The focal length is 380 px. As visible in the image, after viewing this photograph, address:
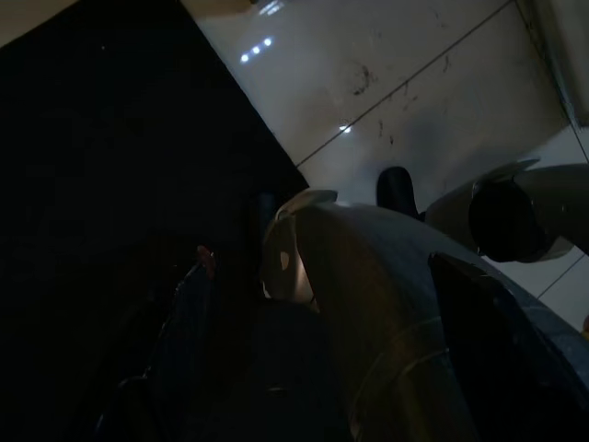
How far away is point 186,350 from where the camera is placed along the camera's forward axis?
8.6cm

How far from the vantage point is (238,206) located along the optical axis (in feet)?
1.984

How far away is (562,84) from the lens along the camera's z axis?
0.723m

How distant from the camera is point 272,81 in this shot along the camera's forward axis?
0.607 metres

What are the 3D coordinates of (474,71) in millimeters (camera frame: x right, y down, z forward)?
(318, -266, 678)

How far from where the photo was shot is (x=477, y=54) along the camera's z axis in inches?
26.63

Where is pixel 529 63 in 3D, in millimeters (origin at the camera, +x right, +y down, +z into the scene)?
(432, -291, 702)

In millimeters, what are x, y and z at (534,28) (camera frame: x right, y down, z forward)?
(436, -353, 696)

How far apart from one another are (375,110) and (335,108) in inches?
2.83

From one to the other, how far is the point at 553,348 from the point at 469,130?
698 mm

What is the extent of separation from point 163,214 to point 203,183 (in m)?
0.077

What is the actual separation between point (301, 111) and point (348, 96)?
86 millimetres

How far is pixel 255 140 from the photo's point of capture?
60.6 centimetres

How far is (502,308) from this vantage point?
78 millimetres

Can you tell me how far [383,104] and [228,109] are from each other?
26.3cm

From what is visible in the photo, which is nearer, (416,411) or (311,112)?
(416,411)

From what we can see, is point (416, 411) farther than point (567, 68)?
No

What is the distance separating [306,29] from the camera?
0.609 meters

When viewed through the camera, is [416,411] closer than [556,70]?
Yes

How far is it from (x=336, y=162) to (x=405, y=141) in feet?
0.435

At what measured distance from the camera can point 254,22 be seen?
0.595 meters
